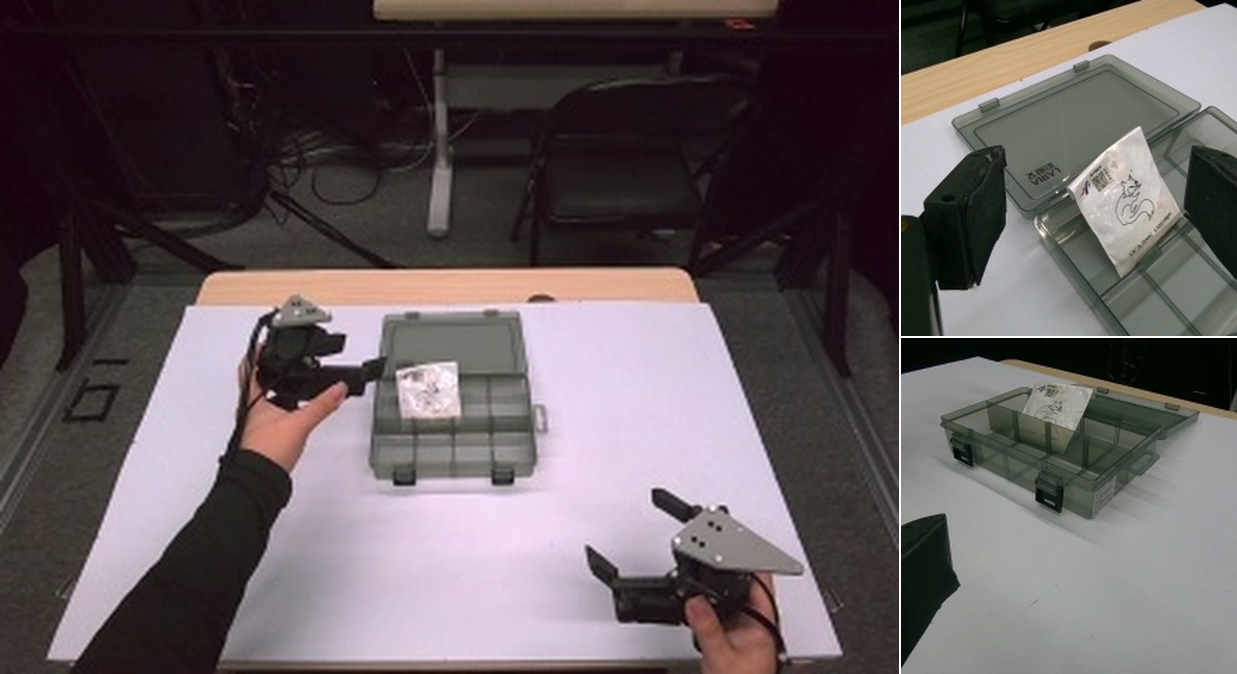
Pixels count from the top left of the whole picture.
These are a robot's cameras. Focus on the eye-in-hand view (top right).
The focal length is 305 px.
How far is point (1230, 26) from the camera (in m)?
0.450
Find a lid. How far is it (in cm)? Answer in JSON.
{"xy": [1082, 126], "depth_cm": 29.4}
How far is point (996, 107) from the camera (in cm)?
29.8
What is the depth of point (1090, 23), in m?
0.456
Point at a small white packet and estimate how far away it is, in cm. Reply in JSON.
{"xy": [1127, 201], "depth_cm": 21.9}
